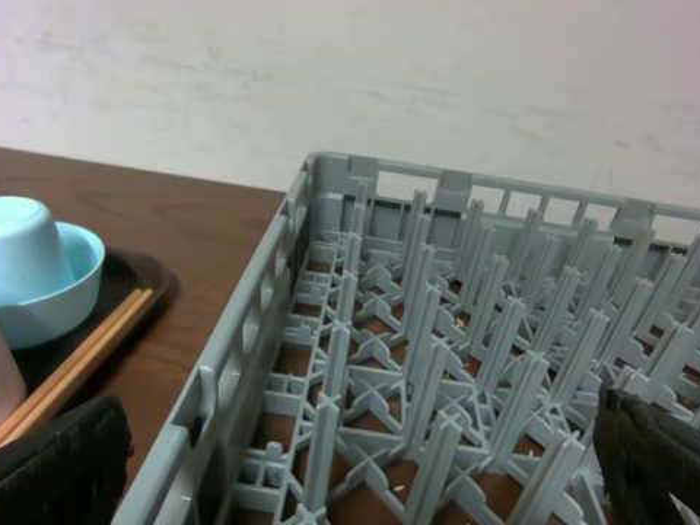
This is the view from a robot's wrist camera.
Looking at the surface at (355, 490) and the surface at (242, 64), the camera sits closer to the surface at (355, 490).
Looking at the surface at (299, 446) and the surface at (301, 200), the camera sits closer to the surface at (299, 446).
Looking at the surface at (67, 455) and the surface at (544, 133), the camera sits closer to the surface at (67, 455).
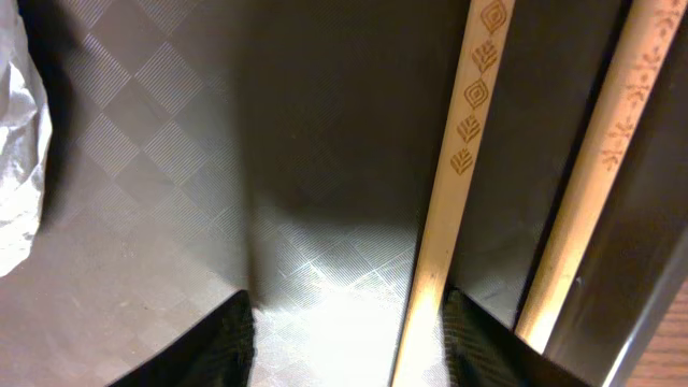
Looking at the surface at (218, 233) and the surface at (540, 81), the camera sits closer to the surface at (540, 81).
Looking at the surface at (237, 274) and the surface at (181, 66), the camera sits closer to the surface at (181, 66).
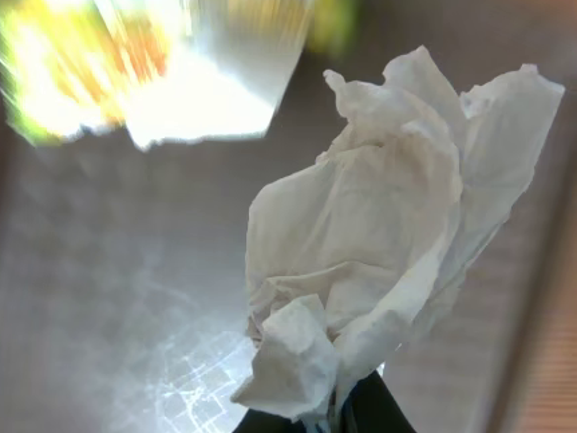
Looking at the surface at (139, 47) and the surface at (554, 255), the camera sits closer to the surface at (139, 47).
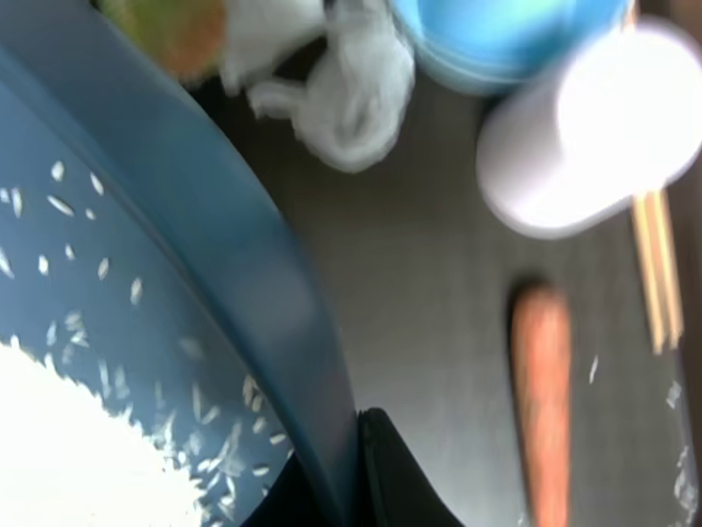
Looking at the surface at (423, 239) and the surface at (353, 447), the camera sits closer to the surface at (353, 447).
